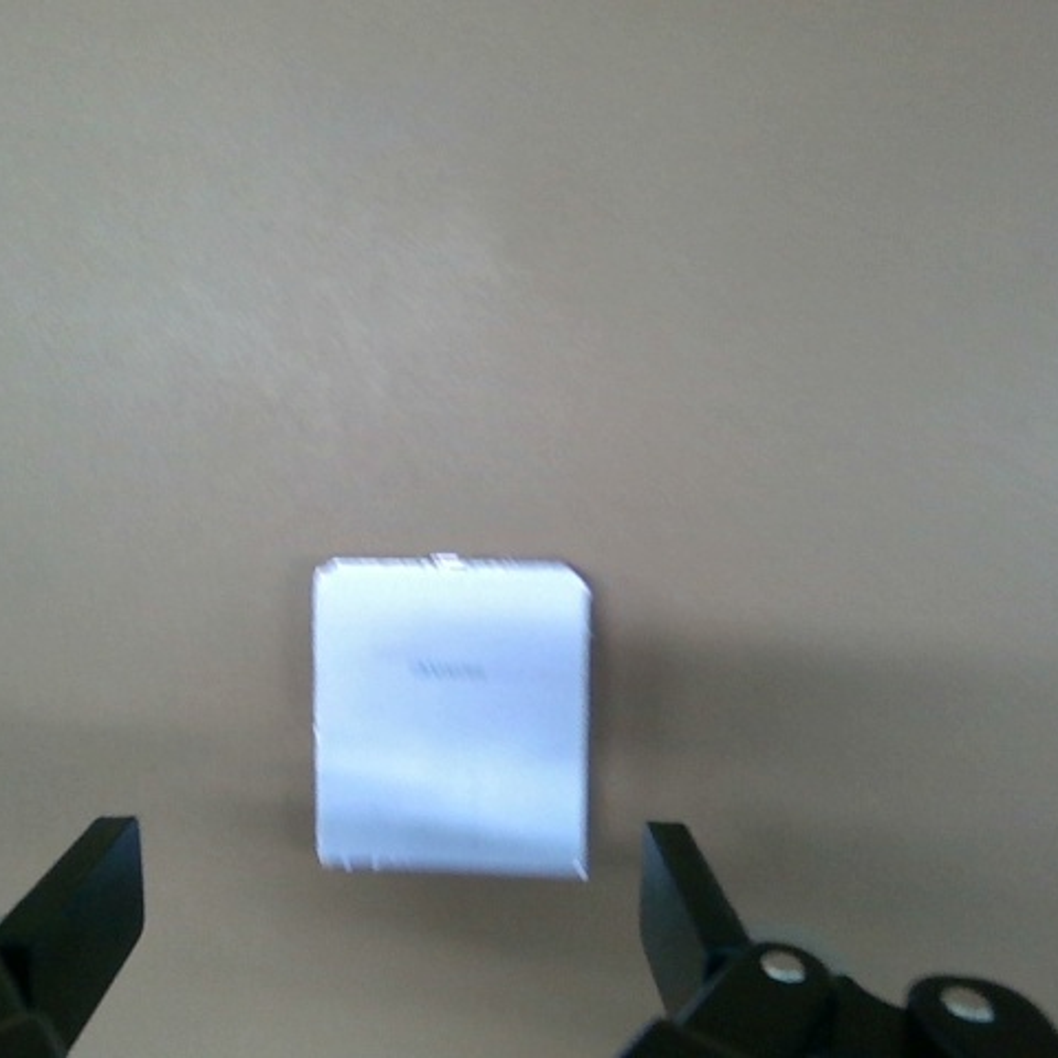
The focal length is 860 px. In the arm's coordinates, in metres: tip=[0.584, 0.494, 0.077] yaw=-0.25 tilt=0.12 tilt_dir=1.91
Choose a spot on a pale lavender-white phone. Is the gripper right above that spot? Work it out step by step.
Pale lavender-white phone: pixel (452, 717)
Where the gripper would land: (431, 744)
Error right in the picture ~ 0.005 m
Error up in the picture ~ 0.008 m
Picture right, in the arm's axes = (cos(yaw), sin(yaw)) = (cos(-0.25), sin(-0.25)) = (0.969, -0.247)
Picture up, in the arm's axes = (-sin(yaw), cos(yaw)) = (0.247, 0.969)
Move = error right * picture right + error up * picture up = 0.005 * (0.969, -0.247) + 0.008 * (0.247, 0.969) = (0.007, 0.007) m
Target = tip + move = (0.584, 0.494) + (0.007, 0.007) = (0.591, 0.501) m
Length of the move = sqrt(0.007**2 + 0.007**2) = 0.010 m
Lined up (within 0.02 m)? 0.010 < 0.02, so yes
